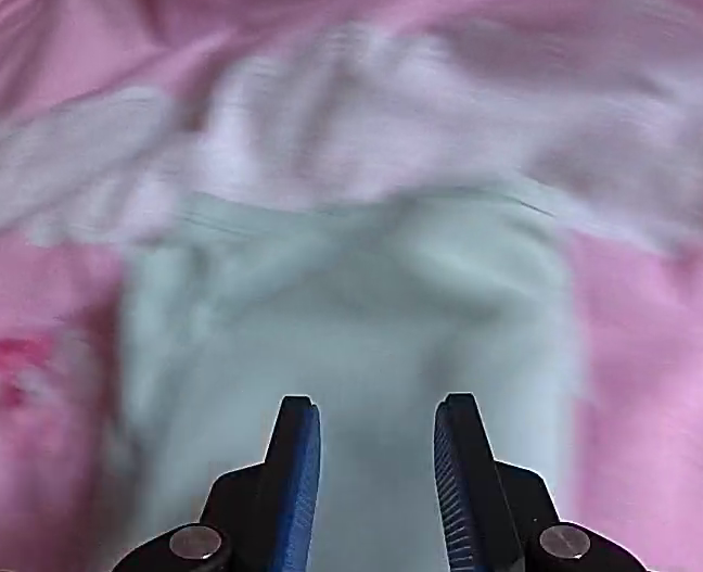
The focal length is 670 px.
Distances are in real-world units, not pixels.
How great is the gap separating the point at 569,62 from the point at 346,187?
12.1 centimetres

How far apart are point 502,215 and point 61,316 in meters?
0.213

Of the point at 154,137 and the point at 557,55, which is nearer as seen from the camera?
the point at 557,55

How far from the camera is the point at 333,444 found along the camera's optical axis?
0.202m

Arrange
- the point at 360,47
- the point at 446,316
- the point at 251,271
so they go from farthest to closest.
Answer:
the point at 360,47
the point at 251,271
the point at 446,316

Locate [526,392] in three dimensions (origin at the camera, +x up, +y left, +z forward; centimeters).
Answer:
(-3.3, -5.4, 20.0)

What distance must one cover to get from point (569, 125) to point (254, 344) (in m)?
0.173

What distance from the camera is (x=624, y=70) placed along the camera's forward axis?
0.910 feet

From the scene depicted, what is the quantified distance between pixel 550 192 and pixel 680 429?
0.123m

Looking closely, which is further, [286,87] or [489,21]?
[286,87]

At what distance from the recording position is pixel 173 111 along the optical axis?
1.253 ft

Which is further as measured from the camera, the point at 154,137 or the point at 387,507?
the point at 154,137

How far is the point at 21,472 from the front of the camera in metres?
0.249

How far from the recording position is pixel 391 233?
0.783 feet

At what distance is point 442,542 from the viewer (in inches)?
6.79

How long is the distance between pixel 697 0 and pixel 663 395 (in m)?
0.172

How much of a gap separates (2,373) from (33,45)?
11.16 inches

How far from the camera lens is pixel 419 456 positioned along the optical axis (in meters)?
0.190

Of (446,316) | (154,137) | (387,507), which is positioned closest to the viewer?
(387,507)

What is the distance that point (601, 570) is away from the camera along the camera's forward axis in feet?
0.234

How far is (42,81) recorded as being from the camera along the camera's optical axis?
417mm

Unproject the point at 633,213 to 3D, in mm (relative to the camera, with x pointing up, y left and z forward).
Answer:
(29, -115, 255)

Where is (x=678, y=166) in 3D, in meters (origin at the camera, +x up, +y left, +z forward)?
(0.049, -0.138, 0.255)
